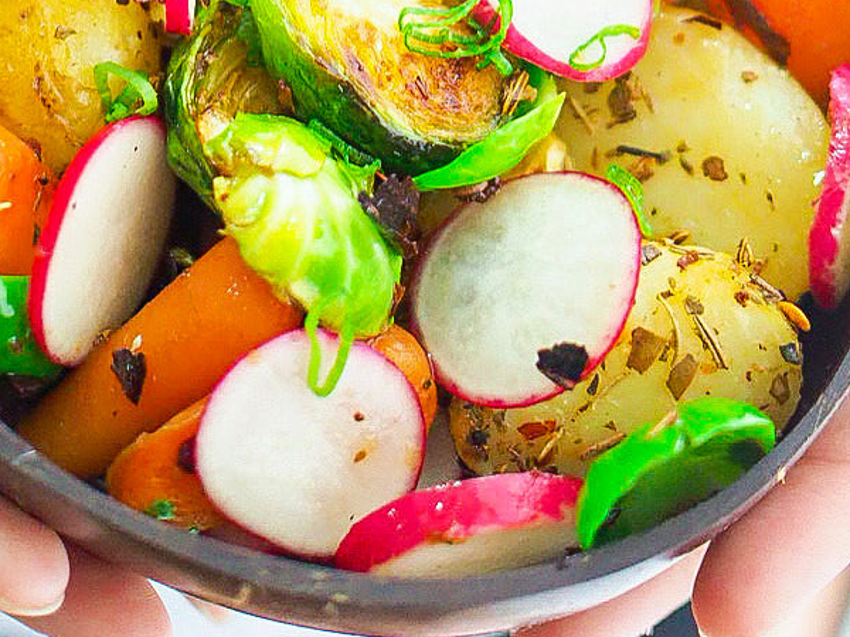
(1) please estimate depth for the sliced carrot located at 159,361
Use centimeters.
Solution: roughly 23.4 cm
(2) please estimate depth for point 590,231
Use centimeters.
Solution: roughly 23.6 cm
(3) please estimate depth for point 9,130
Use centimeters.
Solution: roughly 24.1 cm
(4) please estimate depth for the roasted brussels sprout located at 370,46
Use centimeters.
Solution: roughly 23.7 cm
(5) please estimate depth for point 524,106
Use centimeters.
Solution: roughly 24.4 cm
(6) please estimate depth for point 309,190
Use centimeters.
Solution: roughly 22.4 cm
